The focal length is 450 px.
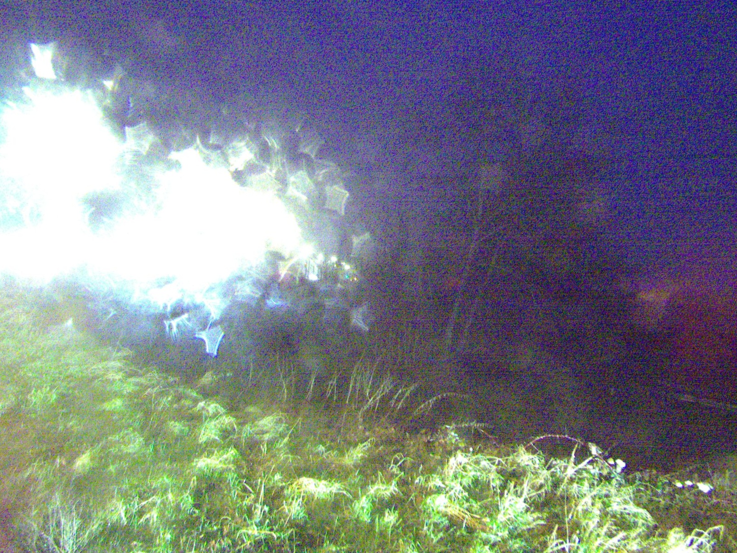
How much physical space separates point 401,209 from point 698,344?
48361mm

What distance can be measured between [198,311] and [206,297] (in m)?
4.42

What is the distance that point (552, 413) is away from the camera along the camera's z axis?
2127 cm

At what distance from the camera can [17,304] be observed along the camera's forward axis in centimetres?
943

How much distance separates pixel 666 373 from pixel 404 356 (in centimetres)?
2380

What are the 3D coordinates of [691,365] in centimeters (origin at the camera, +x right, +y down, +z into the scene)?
(4494, 1196, 6566)

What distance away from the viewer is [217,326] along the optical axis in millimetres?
25882

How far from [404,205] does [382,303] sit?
54.9 metres

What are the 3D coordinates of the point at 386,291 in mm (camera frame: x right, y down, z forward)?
(1028, 815, 26346)

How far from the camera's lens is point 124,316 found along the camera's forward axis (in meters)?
18.3

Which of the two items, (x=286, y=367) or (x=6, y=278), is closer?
(x=6, y=278)

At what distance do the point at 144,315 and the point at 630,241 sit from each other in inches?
887

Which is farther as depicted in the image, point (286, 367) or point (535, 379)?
point (535, 379)

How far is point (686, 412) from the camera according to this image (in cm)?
2482

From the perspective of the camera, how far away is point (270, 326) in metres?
29.4

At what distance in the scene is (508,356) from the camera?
28.8 meters

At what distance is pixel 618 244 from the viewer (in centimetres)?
2166

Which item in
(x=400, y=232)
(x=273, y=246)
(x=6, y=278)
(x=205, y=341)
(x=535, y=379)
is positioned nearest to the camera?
(x=6, y=278)

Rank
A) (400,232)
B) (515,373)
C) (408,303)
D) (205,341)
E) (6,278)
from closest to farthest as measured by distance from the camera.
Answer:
(6,278), (205,341), (408,303), (515,373), (400,232)

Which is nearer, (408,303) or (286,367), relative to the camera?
(286,367)

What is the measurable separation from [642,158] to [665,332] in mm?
83668

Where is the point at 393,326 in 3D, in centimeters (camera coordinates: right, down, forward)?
(129, 257, 2426)

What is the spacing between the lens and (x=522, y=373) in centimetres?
2891
